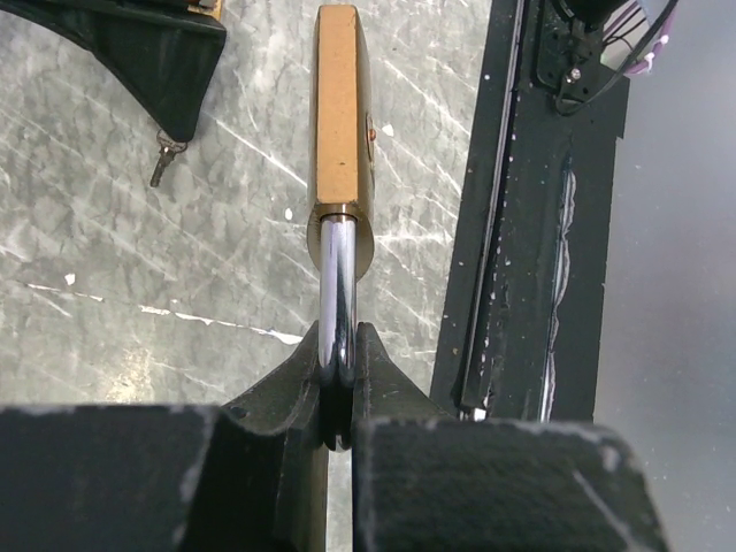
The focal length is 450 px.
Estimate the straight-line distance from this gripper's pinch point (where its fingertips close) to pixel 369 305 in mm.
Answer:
187

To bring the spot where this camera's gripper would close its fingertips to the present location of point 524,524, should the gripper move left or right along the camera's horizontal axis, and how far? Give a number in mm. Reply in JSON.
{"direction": "right", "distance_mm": 17}

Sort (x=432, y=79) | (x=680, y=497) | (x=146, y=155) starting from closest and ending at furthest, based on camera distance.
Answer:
(x=146, y=155) < (x=432, y=79) < (x=680, y=497)

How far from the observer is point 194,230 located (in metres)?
0.301

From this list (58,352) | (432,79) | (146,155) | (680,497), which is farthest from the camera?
(680,497)

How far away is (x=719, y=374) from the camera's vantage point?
0.448m

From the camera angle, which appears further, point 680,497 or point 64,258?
point 680,497

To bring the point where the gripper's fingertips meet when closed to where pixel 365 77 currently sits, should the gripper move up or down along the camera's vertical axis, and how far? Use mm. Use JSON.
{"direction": "up", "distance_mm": 65}

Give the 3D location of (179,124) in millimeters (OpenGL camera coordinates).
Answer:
(-113, 93, -270)

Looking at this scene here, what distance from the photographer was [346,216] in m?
0.095

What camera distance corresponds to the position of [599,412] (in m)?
0.393

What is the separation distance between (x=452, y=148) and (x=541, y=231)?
0.106m

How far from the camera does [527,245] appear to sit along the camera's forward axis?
38.6 centimetres

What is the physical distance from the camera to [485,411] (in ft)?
1.171

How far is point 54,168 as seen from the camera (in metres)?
0.277

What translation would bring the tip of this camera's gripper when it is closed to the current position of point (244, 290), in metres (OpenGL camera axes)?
(-0.077, 0.010, -0.158)

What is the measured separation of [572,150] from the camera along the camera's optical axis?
16.18 inches

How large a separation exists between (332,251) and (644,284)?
1.402 ft

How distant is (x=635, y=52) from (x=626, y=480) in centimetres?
51.8

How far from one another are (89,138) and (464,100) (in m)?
0.284

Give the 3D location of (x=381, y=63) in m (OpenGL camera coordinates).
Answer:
(0.012, 0.172, -0.359)

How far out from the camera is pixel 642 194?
43.4 centimetres

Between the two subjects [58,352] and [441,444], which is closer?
[441,444]

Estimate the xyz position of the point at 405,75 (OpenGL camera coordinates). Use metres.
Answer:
(0.032, 0.166, -0.365)

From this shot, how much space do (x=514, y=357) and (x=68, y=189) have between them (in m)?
0.344

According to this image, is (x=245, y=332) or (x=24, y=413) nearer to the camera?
(x=24, y=413)

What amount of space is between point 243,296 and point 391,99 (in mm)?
194
